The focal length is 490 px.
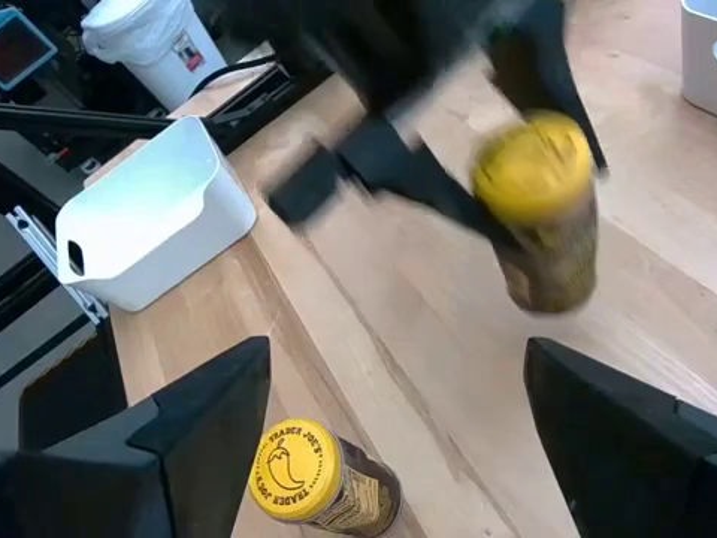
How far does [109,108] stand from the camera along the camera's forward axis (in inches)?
97.20

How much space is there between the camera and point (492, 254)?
0.38 metres

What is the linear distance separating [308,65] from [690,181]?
0.38 meters

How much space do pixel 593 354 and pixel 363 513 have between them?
0.18m

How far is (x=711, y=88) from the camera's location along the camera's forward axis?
352 mm

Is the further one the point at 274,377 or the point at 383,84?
the point at 274,377

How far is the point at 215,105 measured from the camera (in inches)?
26.53

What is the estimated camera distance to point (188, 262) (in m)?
0.49

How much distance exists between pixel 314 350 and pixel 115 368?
228mm

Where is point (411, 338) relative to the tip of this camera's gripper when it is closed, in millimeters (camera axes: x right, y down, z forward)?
(32, 34, 263)

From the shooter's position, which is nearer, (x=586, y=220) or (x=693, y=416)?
(x=693, y=416)

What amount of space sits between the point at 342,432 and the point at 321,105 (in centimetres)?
39.1

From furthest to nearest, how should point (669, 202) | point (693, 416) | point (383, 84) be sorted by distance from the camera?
point (669, 202) > point (383, 84) > point (693, 416)

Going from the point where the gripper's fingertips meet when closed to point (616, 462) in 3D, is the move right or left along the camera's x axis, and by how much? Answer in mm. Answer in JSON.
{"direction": "right", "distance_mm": 32}

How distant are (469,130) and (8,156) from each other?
3.42 meters

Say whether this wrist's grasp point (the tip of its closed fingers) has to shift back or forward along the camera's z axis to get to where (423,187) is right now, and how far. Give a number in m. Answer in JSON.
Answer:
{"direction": "forward", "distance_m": 0.091}

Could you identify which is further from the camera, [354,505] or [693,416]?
[354,505]

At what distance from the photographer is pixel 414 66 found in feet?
0.64

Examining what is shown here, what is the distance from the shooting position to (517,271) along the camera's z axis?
24.4 centimetres

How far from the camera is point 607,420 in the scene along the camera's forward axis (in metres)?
0.08

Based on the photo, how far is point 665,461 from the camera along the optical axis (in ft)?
0.22

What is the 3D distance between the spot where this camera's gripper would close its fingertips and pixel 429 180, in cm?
10.9

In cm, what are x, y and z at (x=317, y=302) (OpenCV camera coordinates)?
(-3.7, 3.0, 42.7)

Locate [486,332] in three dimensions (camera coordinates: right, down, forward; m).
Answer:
(0.092, 0.046, 0.352)

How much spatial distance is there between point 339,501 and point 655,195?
0.30m

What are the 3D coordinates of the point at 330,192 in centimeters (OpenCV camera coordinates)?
(-1.1, -3.0, 18.8)

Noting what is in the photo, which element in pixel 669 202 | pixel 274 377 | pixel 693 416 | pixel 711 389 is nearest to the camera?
pixel 693 416
